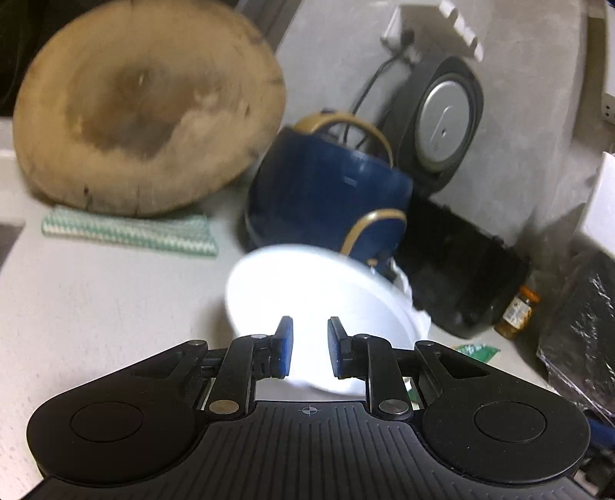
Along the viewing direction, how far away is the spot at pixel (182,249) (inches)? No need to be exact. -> It's roughly 13 in from the lens.
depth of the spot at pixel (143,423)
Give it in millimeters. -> Depth: 48 mm.
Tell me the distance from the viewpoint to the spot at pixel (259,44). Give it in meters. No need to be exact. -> I'd say 0.33 m.
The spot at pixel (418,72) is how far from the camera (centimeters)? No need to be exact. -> 45 cm from the camera.
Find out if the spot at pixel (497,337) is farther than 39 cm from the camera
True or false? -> true
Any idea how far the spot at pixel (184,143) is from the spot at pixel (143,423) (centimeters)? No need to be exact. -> It's about 35 cm.
